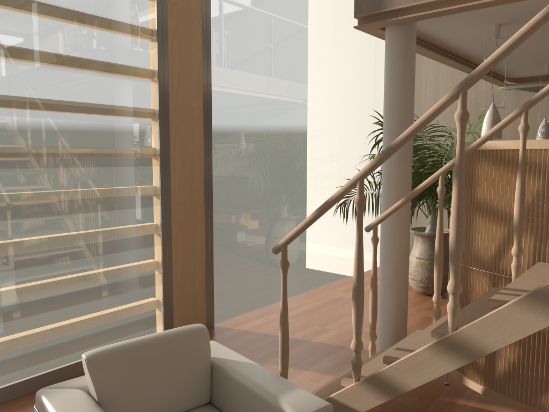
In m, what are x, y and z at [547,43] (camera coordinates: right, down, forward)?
(2.25, -1.34, 3.92)

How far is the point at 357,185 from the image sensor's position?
2.04 m

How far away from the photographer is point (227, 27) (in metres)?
4.26

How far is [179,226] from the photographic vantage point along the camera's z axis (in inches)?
156

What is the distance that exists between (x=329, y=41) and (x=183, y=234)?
2960 millimetres

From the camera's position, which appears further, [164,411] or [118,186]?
[118,186]

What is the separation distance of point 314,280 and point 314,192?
1037 millimetres

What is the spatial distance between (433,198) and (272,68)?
2282 mm

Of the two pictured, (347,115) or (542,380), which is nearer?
(542,380)

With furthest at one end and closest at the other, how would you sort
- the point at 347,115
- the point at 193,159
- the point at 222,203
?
the point at 347,115 > the point at 222,203 > the point at 193,159

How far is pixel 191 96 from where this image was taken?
3.98 meters

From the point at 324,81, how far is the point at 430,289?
103 inches

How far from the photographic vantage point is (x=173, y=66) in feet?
12.5

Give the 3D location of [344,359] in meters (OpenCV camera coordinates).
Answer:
(0.54, 1.18, 3.65)

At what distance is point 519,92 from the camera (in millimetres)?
5687

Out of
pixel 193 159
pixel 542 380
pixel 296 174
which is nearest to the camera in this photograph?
pixel 542 380

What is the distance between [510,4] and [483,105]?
10.7ft

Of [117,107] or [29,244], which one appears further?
[117,107]

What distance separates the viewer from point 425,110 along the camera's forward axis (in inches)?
253

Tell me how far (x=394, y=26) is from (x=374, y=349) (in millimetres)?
2122

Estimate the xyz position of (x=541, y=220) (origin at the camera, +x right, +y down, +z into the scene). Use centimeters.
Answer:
(145, 8, 258)

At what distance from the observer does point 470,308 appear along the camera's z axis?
2221mm

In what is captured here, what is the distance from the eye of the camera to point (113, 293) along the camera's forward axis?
3548 mm
